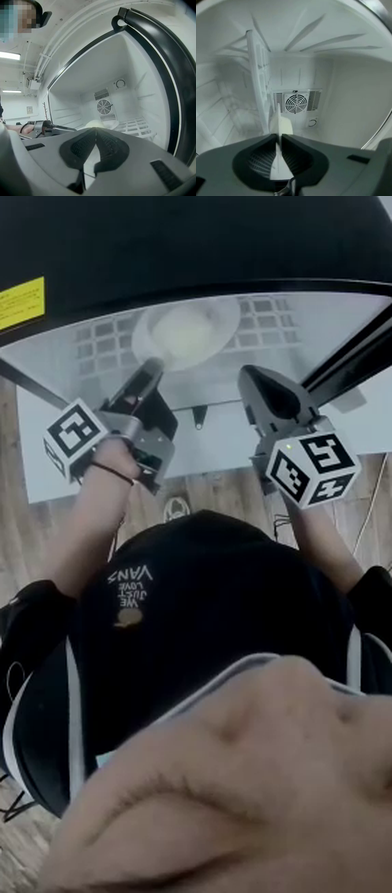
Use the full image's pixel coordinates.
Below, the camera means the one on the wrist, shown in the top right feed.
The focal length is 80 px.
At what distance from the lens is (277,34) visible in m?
0.060

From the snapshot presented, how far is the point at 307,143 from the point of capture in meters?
0.075

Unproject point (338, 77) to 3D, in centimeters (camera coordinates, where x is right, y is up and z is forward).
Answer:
(14.9, 6.6, 23.7)

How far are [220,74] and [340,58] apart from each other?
37.3cm

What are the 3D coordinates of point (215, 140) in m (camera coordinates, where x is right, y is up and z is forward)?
(-0.202, -0.119, 0.119)

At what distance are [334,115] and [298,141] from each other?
0.240 meters

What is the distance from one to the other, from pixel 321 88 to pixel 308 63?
0.106 meters

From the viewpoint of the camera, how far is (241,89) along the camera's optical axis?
0.212 metres

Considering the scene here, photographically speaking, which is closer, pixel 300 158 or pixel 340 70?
pixel 300 158

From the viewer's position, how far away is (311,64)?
22.8 centimetres

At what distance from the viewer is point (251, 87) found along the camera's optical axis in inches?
8.64

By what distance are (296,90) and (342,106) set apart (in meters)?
0.160

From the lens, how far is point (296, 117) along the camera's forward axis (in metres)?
0.320

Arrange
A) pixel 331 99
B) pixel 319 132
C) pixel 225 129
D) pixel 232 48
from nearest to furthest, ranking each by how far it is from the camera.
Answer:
pixel 232 48 → pixel 225 129 → pixel 331 99 → pixel 319 132

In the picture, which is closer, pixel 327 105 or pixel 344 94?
pixel 344 94

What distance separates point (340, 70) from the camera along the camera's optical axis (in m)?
0.221

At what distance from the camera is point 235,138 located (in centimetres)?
22.2
